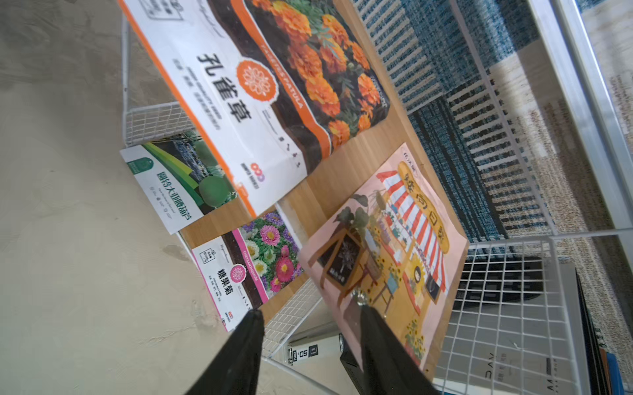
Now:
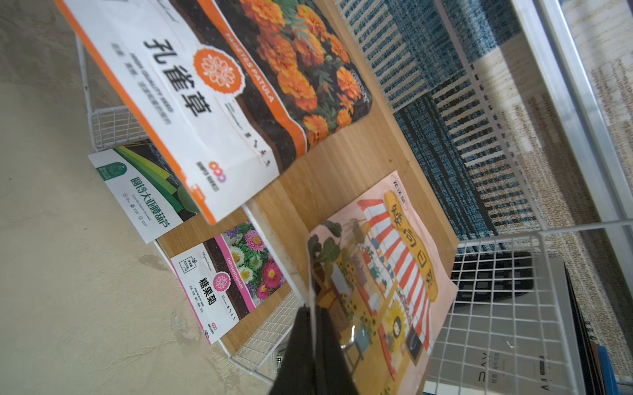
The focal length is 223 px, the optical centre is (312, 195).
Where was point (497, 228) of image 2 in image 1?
[508, 232]
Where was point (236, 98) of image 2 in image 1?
[271, 105]
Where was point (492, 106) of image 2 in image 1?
[506, 111]
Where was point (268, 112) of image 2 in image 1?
[298, 118]
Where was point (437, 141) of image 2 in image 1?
[450, 144]
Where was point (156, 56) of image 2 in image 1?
[207, 69]
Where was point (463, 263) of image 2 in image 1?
[473, 264]
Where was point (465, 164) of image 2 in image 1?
[478, 167]
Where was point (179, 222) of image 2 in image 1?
[200, 215]
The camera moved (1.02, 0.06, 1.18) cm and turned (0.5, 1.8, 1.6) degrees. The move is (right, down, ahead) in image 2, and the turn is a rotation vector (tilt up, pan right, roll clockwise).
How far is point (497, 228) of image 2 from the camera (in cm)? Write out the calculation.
In image 1: (508, 232)
Lens distortion: small
Corrected for the turn = (508, 232) rotated by (-0.5, -1.8, -1.6) degrees = (497, 228)
Shift in x = 497 - 497 = 0 px, too small to triangulate
Estimated depth: about 38.8 cm
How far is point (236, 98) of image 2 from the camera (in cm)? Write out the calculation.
In image 1: (271, 105)
Lens distortion: small
Corrected for the turn = (271, 105) rotated by (-0.5, -1.8, -1.6) degrees = (261, 108)
Shift in x = 261 - 236 = 25 px
Pixels from centre = 261 - 312 = -51 px
Depth = (focal length * move right - pixels from centre * move ahead) / shift = (223 * 1.02 - (-51) * 1.18) / 25 = (227.46 - (-60.18)) / 25 = 287.64 / 25 = 11.5 cm
